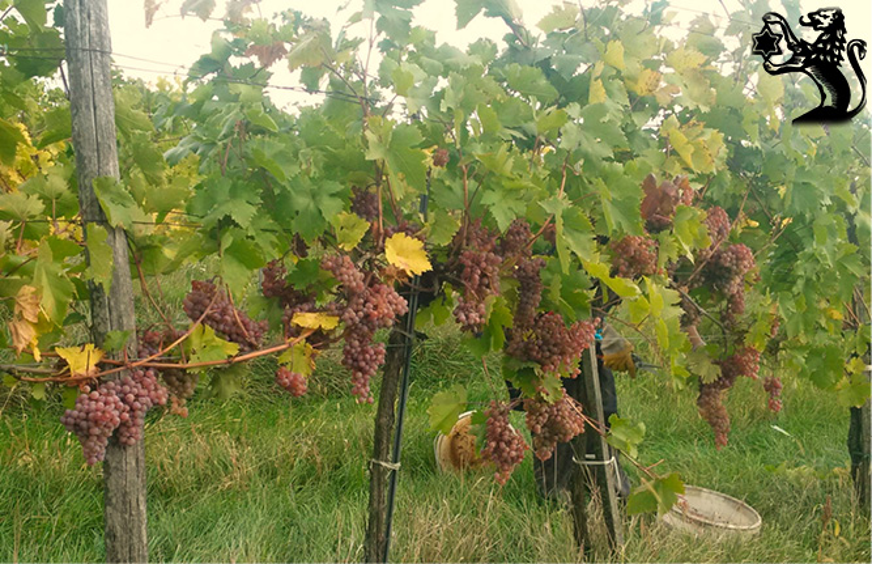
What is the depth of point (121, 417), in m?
1.671
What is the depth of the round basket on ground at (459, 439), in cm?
406.6
